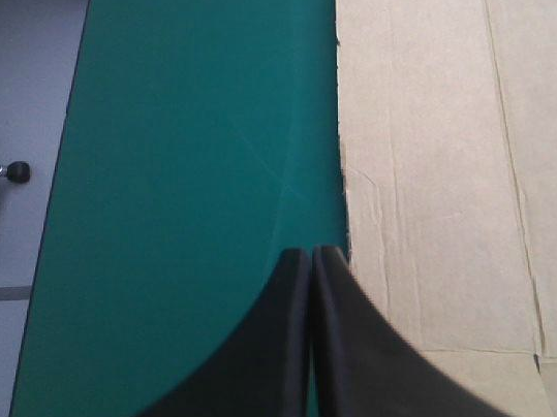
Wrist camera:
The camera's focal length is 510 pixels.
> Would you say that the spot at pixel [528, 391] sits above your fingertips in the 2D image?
No.
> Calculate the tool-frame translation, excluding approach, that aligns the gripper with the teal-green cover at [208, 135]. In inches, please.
Left by 2.6 in and down by 1.7 in.
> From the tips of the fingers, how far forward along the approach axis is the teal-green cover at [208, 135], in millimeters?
Roughly 234 mm.
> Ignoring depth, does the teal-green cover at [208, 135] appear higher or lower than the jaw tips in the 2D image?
Higher.
